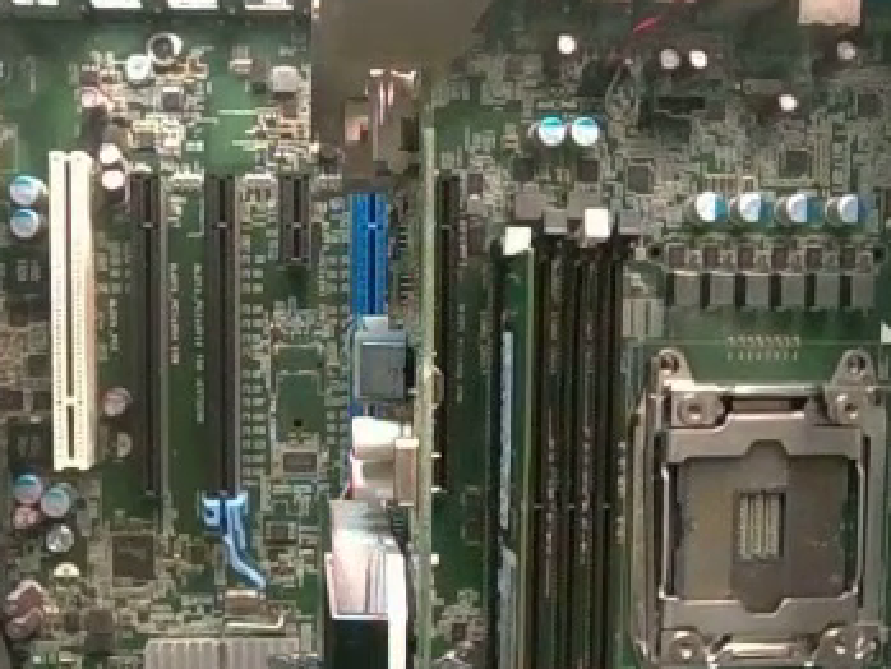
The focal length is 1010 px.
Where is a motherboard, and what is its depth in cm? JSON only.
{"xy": [688, 282], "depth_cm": 28.4}
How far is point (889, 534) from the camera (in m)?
0.296
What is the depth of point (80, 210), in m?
0.270
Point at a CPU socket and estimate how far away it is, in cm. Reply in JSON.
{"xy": [754, 542], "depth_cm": 29.3}
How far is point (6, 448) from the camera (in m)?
0.282
